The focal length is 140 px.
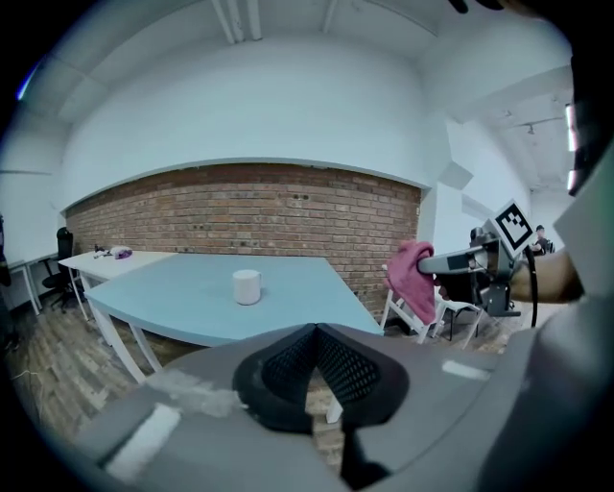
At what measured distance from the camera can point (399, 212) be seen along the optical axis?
3.599ft

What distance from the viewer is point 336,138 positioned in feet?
2.669

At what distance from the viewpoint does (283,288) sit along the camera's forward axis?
1.812ft

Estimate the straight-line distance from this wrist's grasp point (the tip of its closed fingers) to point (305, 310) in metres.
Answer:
0.332

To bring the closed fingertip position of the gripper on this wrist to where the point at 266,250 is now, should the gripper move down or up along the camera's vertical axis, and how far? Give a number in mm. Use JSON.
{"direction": "up", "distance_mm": 56}

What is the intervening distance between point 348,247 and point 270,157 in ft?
2.761

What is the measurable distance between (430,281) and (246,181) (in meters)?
1.112

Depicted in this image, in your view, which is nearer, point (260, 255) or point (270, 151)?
point (270, 151)

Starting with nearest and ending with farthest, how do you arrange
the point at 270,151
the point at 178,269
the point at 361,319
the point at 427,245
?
1. the point at 427,245
2. the point at 361,319
3. the point at 178,269
4. the point at 270,151

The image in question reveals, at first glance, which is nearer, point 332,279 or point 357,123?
point 332,279

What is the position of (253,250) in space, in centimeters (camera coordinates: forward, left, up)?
(102.3, 41.4, 0.2)

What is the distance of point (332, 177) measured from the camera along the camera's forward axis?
3.224 feet

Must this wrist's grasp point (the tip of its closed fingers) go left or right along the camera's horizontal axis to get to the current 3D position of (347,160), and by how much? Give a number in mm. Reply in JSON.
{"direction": "right", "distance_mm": 242}

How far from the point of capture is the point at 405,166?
907 mm

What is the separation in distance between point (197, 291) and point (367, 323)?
1.955 feet

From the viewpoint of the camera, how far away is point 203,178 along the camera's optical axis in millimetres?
868

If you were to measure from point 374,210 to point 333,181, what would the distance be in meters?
0.399

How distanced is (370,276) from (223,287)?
3.574 ft

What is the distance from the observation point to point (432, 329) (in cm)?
115.4

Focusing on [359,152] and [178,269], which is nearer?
[178,269]

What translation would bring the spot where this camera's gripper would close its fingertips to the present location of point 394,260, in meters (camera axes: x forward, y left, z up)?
(0.140, -0.152, 0.034)

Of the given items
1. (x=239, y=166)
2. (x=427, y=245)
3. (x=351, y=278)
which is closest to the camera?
(x=427, y=245)

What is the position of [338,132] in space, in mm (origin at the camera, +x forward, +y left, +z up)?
(803, -188, 795)

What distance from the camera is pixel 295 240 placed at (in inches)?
41.14

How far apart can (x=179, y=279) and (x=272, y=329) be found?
0.546m

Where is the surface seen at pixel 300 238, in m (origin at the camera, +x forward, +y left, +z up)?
(1.047, 0.068, 0.086)

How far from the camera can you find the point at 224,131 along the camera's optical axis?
0.712 m
